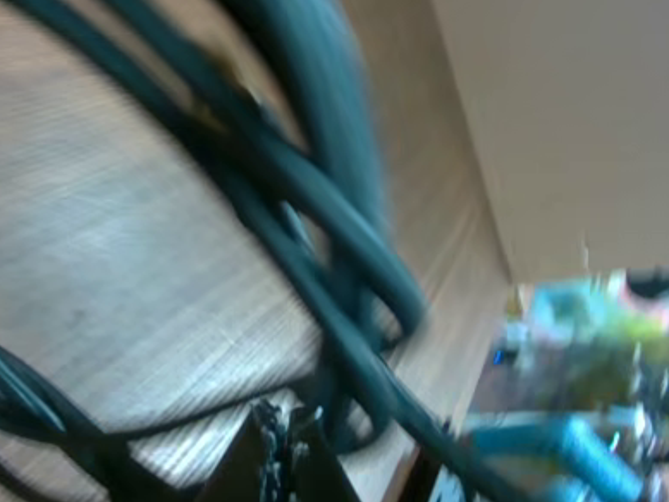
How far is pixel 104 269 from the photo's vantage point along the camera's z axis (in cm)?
26.5

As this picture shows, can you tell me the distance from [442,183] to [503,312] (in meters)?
0.244

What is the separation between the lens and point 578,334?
90.36 inches

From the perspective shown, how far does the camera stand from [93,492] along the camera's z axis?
24.4 centimetres

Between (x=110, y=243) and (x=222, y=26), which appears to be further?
(x=222, y=26)

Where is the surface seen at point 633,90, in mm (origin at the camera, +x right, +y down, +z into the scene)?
(363, -197, 702)

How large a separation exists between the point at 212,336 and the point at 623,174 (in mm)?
637

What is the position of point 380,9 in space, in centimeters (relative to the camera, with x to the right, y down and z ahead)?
(5.0, -26.2, 60.2)

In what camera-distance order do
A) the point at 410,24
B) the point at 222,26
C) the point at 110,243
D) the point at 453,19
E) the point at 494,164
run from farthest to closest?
the point at 494,164 > the point at 453,19 > the point at 410,24 > the point at 222,26 > the point at 110,243

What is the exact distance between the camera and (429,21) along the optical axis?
2.379 ft

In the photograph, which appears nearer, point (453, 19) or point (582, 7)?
point (582, 7)

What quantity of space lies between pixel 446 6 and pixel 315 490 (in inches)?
30.52

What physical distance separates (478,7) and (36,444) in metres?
0.708

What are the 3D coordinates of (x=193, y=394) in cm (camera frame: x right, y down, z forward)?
(-7.8, 7.9, 30.4)

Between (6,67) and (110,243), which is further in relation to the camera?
(110,243)

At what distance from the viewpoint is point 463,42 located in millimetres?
751

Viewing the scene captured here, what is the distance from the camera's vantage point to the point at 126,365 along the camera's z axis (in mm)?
268

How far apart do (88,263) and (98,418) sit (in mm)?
72

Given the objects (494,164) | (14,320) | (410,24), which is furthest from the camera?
(494,164)

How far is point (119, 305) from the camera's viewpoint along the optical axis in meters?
0.270

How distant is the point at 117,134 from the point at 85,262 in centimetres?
7.2

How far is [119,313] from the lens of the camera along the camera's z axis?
269 millimetres

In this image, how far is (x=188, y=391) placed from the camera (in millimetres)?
300
